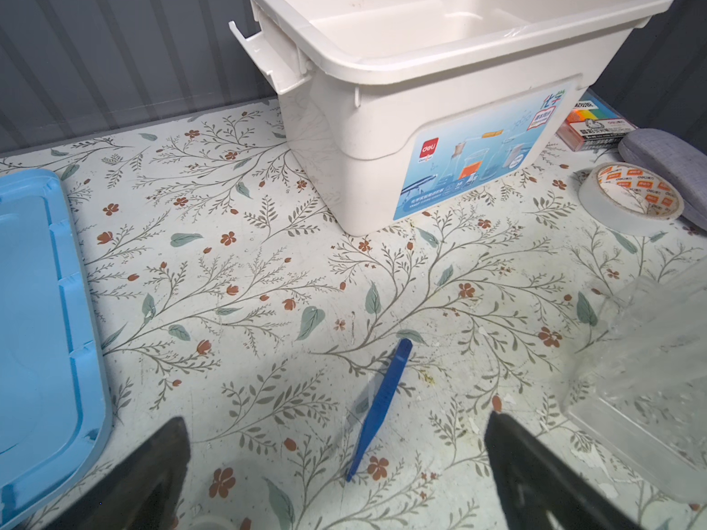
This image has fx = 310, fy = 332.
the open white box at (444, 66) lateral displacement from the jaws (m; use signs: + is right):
0.066
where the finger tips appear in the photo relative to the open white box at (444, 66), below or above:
below
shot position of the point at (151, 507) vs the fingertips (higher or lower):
lower
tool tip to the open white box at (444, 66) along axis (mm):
149
